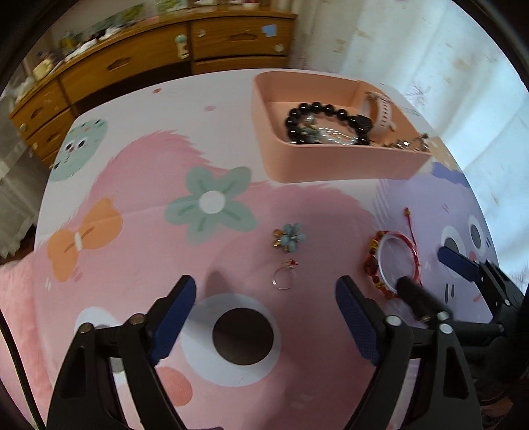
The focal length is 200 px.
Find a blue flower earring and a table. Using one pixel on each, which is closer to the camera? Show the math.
Blue flower earring: pixel (289, 236), depth ≈ 14.0 cm
Table: pixel (138, 172), depth ≈ 16.5 cm
Depths: 14.0 < 16.5
Answer: blue flower earring
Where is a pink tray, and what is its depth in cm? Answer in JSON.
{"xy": [334, 162], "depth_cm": 15.2}
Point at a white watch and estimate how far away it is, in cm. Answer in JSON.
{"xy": [380, 111], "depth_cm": 16.5}
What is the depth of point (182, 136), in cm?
18.6
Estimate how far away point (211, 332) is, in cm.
12.1
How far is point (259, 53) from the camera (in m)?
0.517
